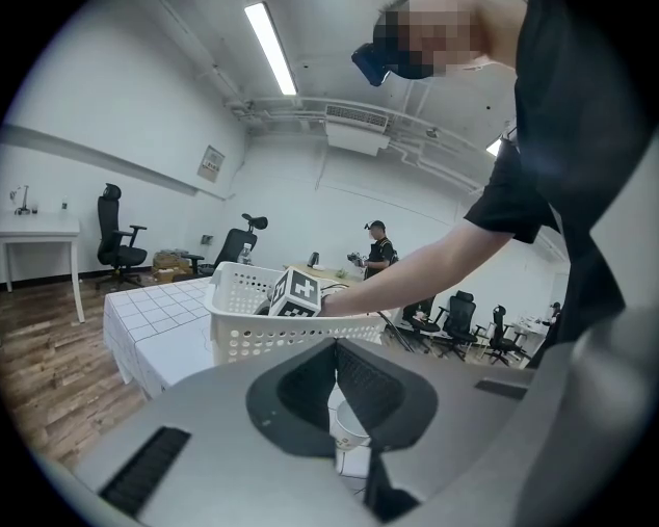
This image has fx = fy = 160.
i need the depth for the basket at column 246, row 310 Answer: 40 centimeters
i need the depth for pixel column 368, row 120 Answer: 168 centimeters
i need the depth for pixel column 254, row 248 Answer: 283 centimeters
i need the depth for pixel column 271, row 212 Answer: 276 centimeters
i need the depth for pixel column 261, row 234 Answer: 280 centimeters
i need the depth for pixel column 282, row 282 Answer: 26 centimeters
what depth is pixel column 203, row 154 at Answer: 186 centimeters
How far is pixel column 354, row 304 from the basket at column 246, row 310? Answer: 30 centimeters
